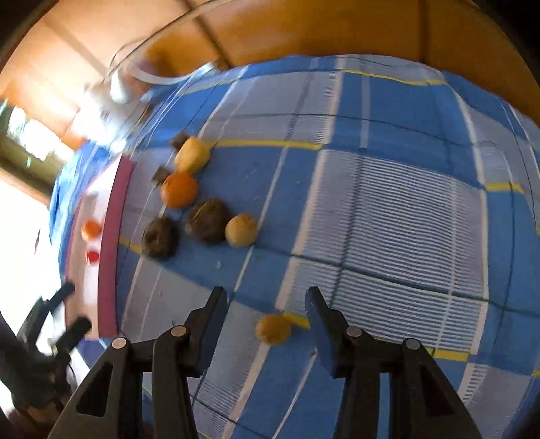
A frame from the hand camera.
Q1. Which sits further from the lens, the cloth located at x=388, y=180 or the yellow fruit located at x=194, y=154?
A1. the yellow fruit

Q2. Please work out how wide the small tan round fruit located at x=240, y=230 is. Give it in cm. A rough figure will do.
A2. Roughly 3 cm.

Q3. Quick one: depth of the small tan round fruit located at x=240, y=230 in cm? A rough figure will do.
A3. Close to 16 cm.

